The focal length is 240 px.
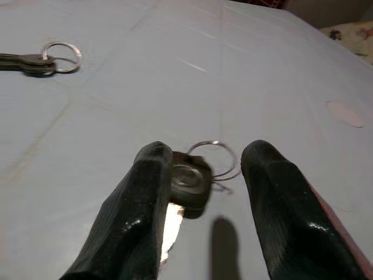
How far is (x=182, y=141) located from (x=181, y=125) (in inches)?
0.66

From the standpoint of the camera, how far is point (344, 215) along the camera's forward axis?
0.16 meters

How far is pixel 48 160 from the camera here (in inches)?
4.82

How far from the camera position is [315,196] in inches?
2.51

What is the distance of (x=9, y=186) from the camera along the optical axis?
0.11 meters

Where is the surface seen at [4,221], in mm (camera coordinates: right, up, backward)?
(-75, -35, -97)

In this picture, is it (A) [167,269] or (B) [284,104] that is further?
(B) [284,104]

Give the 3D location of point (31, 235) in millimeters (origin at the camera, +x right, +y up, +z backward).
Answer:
(-63, -41, -96)

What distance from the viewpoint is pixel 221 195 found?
142 millimetres

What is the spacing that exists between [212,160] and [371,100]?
34.0cm

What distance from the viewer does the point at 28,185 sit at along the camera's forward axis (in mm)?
110

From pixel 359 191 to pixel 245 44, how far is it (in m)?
0.25

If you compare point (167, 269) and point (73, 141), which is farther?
point (73, 141)

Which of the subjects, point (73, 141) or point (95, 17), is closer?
point (73, 141)

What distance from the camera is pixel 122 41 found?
24.0 cm

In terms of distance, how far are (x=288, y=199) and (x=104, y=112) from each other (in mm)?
132

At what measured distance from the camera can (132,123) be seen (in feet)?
0.53
